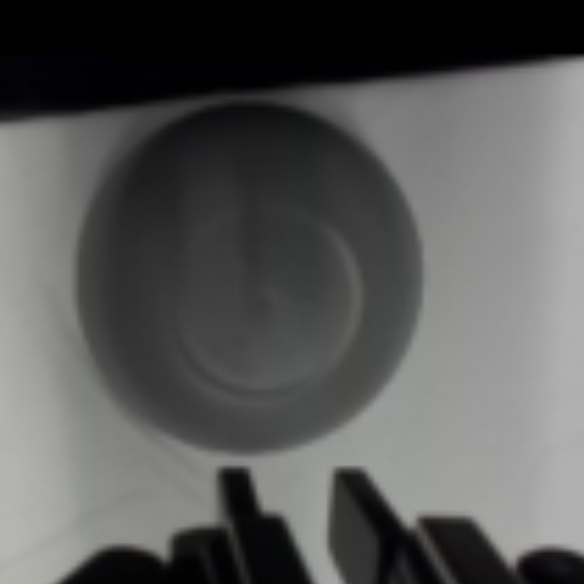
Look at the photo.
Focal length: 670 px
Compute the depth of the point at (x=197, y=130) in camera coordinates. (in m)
0.32

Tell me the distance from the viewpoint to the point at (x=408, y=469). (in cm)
38

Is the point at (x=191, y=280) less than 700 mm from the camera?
yes

